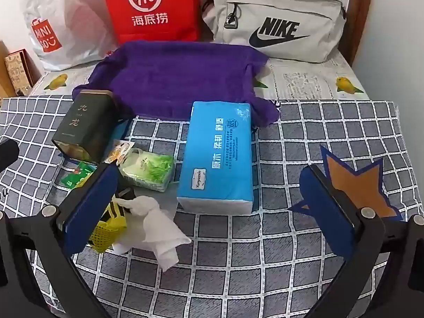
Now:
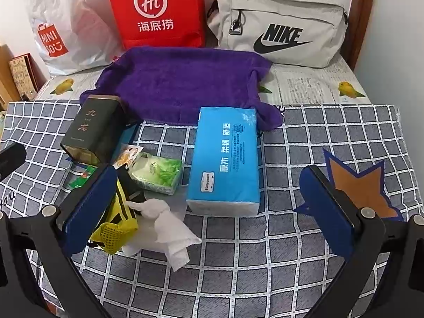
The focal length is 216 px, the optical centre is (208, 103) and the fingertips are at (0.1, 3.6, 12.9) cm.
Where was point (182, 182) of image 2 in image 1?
[174, 179]
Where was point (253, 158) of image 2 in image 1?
[247, 154]
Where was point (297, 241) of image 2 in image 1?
[292, 241]
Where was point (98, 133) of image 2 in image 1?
[90, 128]
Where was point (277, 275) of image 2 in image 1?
[272, 276]
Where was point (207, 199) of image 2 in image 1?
[198, 197]
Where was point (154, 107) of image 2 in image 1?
[146, 102]
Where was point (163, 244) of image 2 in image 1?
[151, 244]
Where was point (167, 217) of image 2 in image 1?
[156, 215]
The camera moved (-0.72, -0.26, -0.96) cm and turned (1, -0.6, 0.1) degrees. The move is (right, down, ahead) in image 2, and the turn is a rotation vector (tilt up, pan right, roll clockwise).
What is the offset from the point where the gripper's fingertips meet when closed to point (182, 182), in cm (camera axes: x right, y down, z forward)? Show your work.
Match in image 1: (174, 179)
Lens distortion: small
Without the rotation = (174, 179) rotated by (-1, 0.6, -0.1) degrees = (176, 183)
Disparity in x = 176 - 182 = -6 px, too small to triangulate
Depth by eye ≈ 30.8 cm
Right of the camera ≈ -3.8 cm
Down from the camera ≈ 11.9 cm
From the fingertips = (right, down, depth) - fingertips = (-3.8, 11.9, 30.8) - (0.1, 3.6, 12.9) = (-3.9, 8.3, 17.9) cm
Between the fingers? no
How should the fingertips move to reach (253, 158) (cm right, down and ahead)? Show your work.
Match in image 1: (247, 154)
Lens distortion: small
Without the rotation = (247, 154) rotated by (-1, 0.6, -0.1) degrees = (250, 158)
Disparity in x = 250 - 253 = -3 px, too small to triangulate
Depth by eye ≈ 26.8 cm
Right of the camera ≈ 5.9 cm
Down from the camera ≈ 7.1 cm
From the fingertips = (right, down, depth) - fingertips = (5.9, 7.1, 26.8) - (0.1, 3.6, 12.9) = (5.8, 3.5, 13.9) cm
Between the fingers? no
